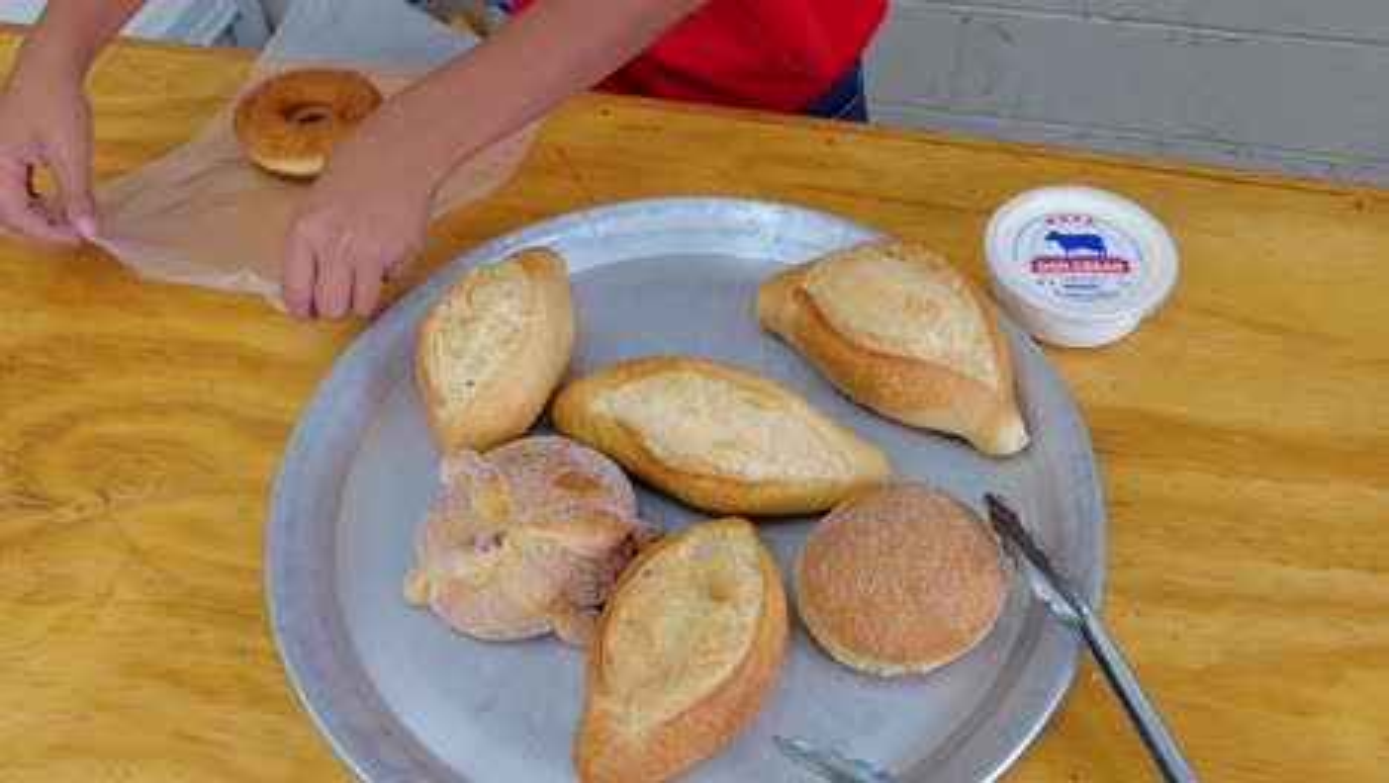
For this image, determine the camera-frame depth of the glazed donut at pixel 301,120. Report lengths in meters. 1.142m
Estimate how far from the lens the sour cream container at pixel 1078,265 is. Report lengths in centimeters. 102.7cm
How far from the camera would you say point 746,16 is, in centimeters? 118.6cm
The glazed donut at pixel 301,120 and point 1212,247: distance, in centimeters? 52.5cm
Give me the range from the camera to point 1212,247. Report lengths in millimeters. 1068mm
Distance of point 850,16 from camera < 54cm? No
